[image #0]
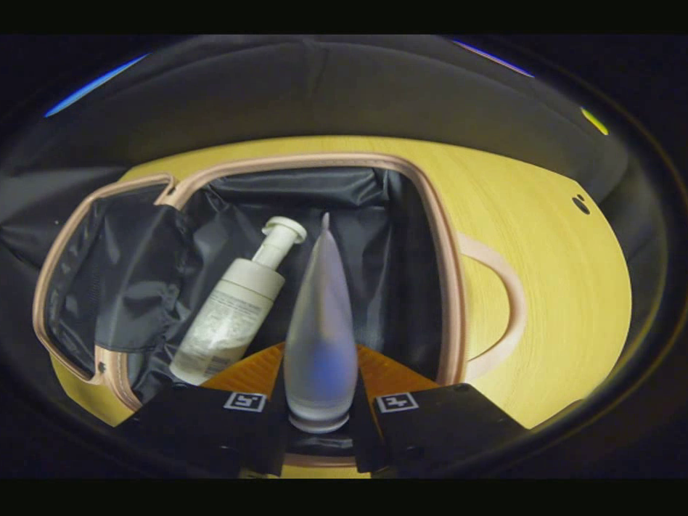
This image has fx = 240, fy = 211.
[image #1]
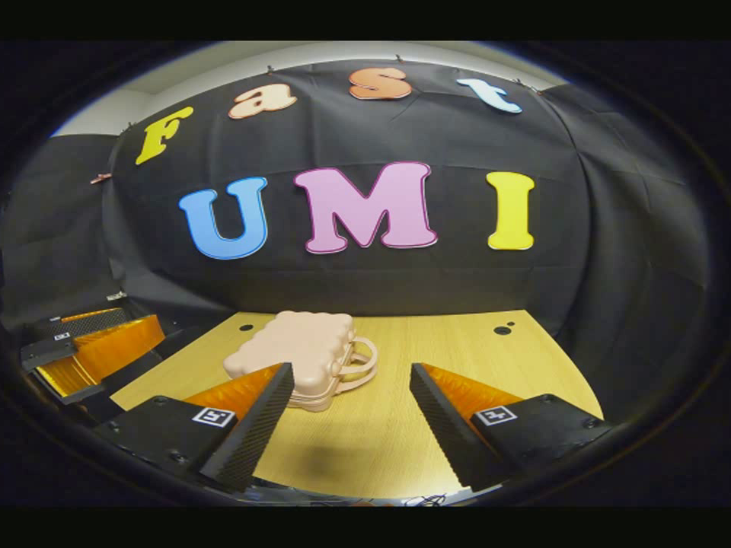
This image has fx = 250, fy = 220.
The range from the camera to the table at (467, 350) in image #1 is 565 millimeters.
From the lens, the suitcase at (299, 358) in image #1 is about 415 millimeters away.
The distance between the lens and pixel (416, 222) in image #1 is 638 millimeters.
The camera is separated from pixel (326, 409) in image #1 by 400 millimeters.
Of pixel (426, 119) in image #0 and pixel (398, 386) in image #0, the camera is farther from pixel (426, 119) in image #0.
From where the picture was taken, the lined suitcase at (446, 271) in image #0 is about 134 millimeters away.
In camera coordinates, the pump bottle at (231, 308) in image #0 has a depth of 137 millimeters.
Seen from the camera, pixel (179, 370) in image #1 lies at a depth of 476 millimeters.
